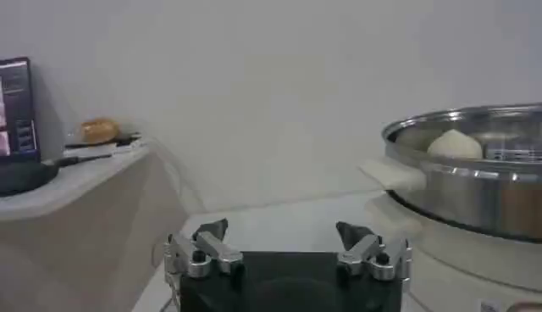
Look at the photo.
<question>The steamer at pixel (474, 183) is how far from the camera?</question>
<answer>Approx. 26.4 centimetres.</answer>
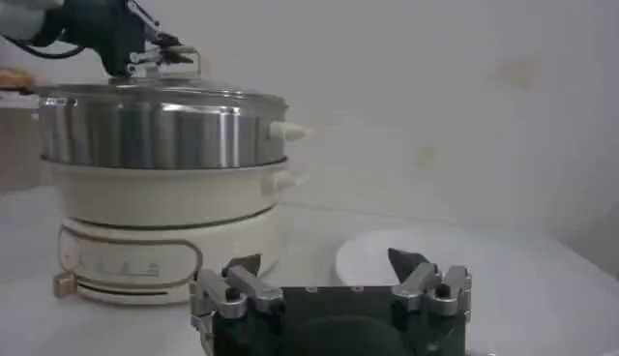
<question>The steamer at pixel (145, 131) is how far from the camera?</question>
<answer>Approx. 29.1 centimetres.</answer>
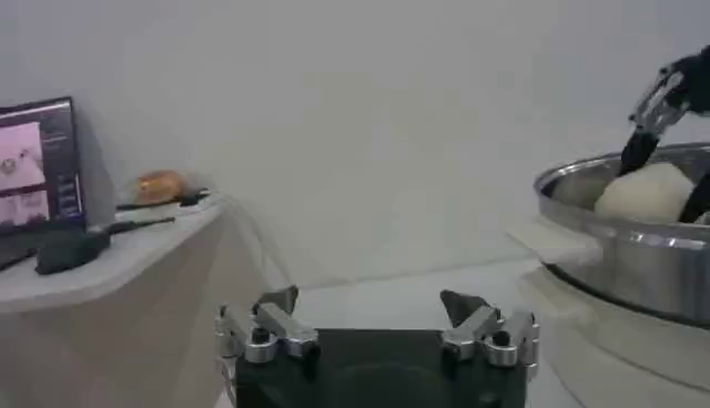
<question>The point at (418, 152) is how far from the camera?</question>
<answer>Approx. 68.0 centimetres.</answer>
